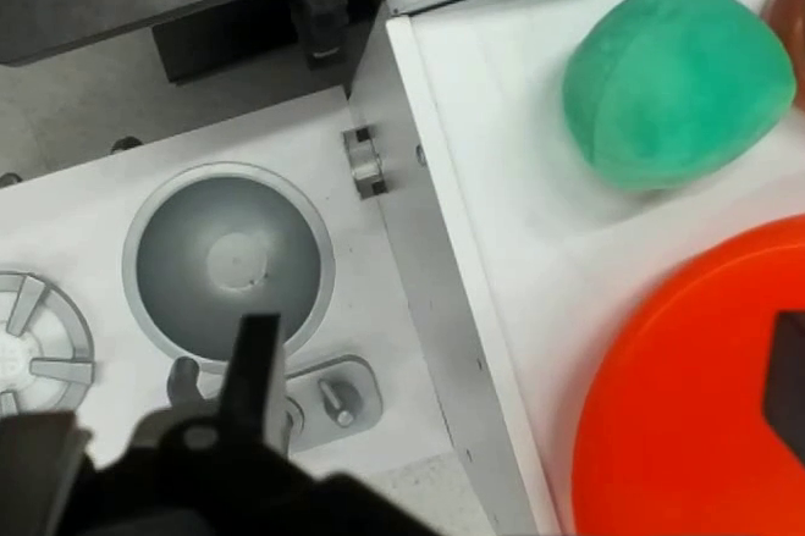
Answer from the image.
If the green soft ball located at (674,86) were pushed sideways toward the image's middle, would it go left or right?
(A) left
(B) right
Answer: A
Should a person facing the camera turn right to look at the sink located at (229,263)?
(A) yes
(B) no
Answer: A
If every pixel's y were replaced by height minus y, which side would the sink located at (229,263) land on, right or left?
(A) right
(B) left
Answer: B
